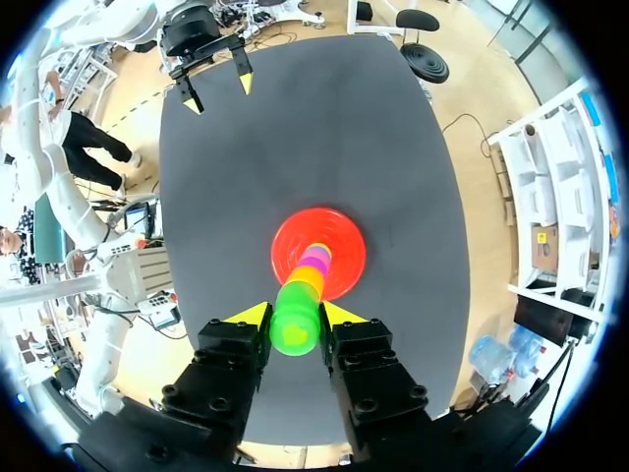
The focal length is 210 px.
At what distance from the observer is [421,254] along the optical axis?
0.354m

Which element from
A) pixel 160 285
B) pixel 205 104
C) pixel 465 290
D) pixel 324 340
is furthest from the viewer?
pixel 160 285

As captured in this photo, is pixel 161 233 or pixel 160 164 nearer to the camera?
pixel 160 164

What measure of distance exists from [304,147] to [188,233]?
31.2 cm

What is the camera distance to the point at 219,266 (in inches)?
15.96

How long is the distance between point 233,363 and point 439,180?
1.451 ft

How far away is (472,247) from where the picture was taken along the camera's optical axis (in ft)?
3.279

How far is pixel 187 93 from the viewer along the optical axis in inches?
9.88

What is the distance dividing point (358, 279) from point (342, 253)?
6.4 centimetres

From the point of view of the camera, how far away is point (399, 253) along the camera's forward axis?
0.360m

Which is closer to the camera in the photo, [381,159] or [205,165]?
[381,159]

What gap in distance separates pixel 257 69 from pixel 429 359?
31.96 inches

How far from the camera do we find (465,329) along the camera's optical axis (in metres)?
0.331

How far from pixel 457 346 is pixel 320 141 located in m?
0.563

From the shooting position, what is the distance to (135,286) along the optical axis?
460mm

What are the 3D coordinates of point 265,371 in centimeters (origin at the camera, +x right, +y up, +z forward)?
(-8.4, -32.1, 38.8)

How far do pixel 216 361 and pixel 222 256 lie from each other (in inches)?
14.24

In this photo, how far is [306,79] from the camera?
0.382m

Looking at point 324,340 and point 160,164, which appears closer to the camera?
point 324,340

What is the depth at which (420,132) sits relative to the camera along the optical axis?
0.352 metres

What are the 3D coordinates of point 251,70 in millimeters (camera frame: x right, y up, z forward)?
(-80, 248, 246)

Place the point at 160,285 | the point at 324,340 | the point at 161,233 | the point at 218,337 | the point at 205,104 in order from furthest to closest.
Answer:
1. the point at 161,233
2. the point at 160,285
3. the point at 205,104
4. the point at 324,340
5. the point at 218,337

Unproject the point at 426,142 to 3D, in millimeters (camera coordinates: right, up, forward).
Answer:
(257, 183, 350)
